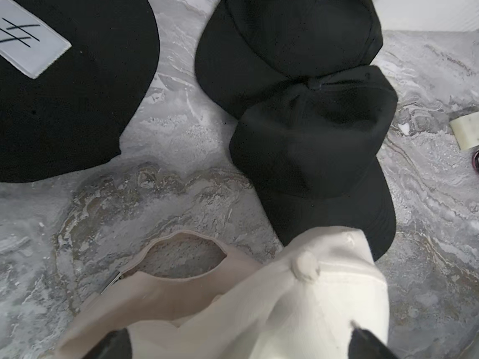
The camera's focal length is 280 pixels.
Prompt: To move the black brim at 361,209 closer to the middle of the picture, which way would it have to go, right or left?
Response: left

Prompt: Suppose the wrist-camera picture is spun 180 degrees. Of the black brim or the small white tag at 0,24, which ends up closer to the image's bottom?
Response: the small white tag

Prompt: If this photo were flipped left-to-right, on which side would the black brim appear, right or left?
Response: left

